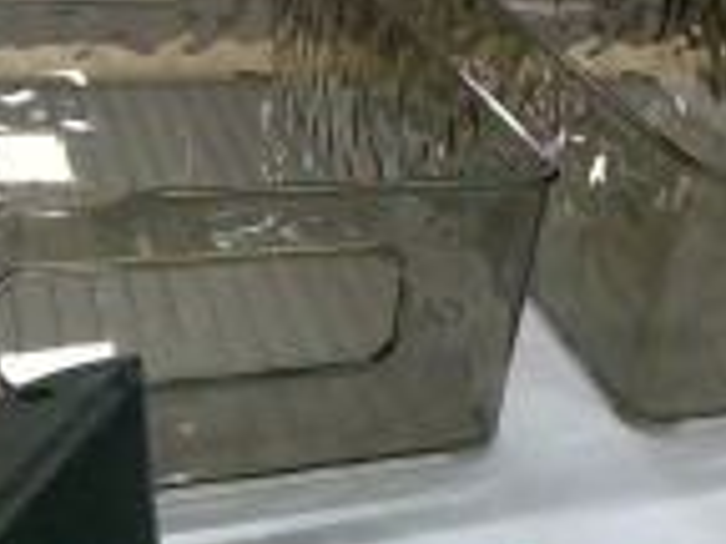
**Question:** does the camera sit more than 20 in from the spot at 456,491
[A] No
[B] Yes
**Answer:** A

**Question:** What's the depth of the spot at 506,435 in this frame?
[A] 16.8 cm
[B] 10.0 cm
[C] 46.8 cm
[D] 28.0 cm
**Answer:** D

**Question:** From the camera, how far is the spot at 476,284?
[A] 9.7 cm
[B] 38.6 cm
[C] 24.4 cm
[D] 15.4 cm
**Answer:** C

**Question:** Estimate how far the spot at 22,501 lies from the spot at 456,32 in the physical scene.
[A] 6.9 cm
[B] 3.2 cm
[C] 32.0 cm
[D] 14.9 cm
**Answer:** C

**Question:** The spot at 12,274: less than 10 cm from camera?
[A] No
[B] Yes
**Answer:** A

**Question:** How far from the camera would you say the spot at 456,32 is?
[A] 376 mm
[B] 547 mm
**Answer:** A

